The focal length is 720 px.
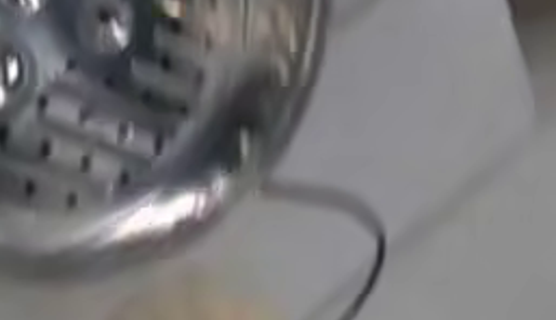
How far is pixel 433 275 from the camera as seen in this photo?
66.0cm

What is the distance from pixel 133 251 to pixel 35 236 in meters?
0.054

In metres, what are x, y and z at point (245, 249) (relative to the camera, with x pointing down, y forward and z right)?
(0.079, 0.626, -0.030)

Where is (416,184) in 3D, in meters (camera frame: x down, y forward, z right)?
(0.026, 0.746, 0.134)

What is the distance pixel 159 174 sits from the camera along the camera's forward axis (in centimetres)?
39.5

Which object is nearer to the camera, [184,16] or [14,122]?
[14,122]

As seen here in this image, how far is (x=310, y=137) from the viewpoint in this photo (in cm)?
66.2

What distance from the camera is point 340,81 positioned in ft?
2.237

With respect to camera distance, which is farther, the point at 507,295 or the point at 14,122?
the point at 507,295

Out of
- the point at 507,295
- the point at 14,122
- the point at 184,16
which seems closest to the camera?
the point at 14,122

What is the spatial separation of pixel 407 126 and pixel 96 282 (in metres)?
0.349

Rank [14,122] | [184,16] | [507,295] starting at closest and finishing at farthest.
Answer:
[14,122] → [184,16] → [507,295]

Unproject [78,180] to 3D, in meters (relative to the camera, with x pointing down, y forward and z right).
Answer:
(0.011, 0.378, -0.109)

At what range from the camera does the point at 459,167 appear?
782mm

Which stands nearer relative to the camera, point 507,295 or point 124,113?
point 124,113

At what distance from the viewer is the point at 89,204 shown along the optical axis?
14.92 inches

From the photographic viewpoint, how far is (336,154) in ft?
2.238

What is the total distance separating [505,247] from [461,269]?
0.044 meters

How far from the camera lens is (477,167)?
2.618 ft

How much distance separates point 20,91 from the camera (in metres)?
0.356

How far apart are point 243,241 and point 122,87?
0.263 meters

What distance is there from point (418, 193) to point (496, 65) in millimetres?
171

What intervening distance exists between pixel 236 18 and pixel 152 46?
6.0 cm
